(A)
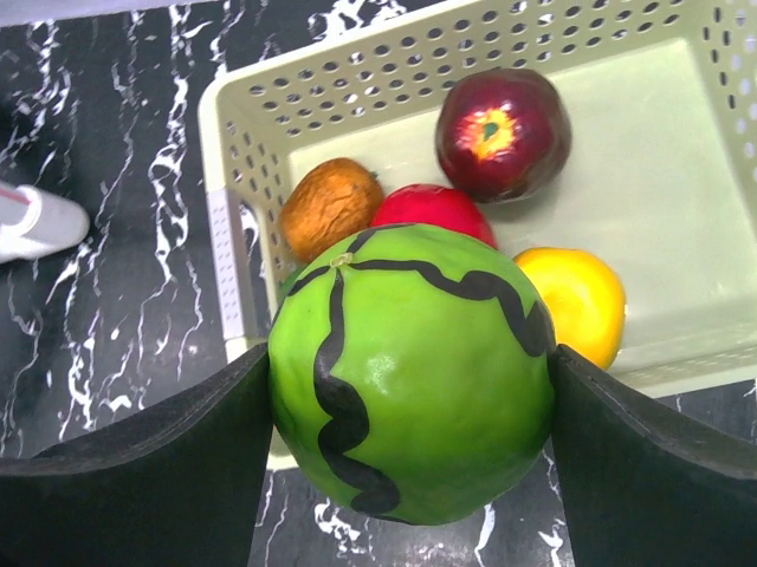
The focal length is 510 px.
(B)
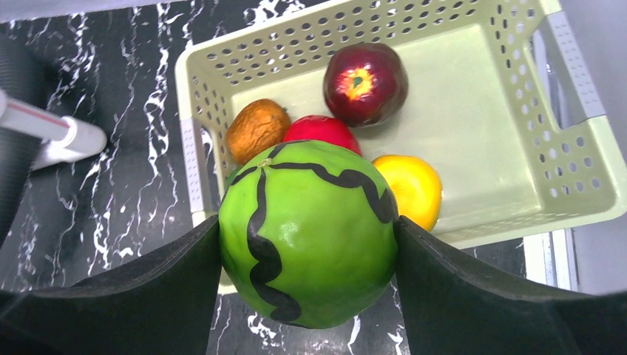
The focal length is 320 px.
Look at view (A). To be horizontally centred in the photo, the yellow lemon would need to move left.
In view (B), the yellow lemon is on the right.
